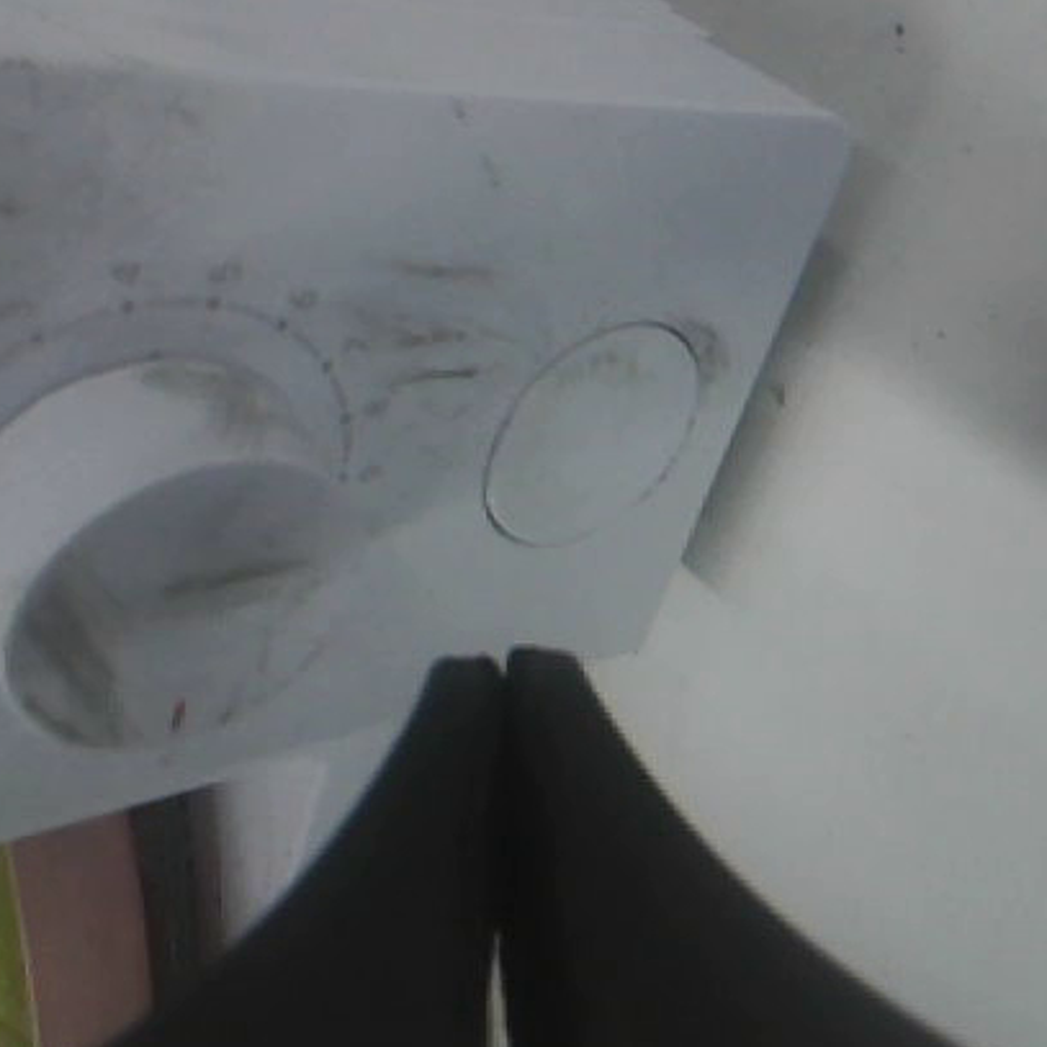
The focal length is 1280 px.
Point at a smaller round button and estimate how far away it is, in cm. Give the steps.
Position in the image: (598, 428)
Edge pixels: (493, 519), (690, 354)
Apparent span = √((690 - 493)² + (519 - 354)²) = 257 px
True span ≈ 3.4 cm
Depth = focal length · true span / apparent span = 1280 · 3.4 / 257 = 16.9 cm
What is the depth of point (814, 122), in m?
0.162
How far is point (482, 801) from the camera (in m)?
0.091
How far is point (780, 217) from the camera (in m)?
0.166
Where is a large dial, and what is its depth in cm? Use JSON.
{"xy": [147, 546], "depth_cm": 11.4}
